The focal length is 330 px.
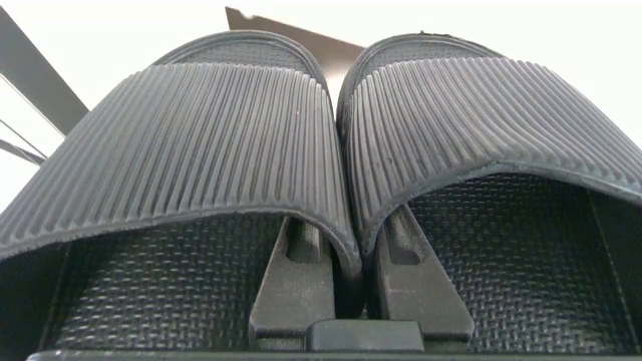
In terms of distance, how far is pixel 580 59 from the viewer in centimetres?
43.0

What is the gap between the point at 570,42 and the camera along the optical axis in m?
0.417

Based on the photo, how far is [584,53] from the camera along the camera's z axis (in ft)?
1.392

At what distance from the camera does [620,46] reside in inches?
16.08

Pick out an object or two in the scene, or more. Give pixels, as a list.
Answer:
- ribbed straps (201, 140)

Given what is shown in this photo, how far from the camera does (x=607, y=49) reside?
1.362 feet

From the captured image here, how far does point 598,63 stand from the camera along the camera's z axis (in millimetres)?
430
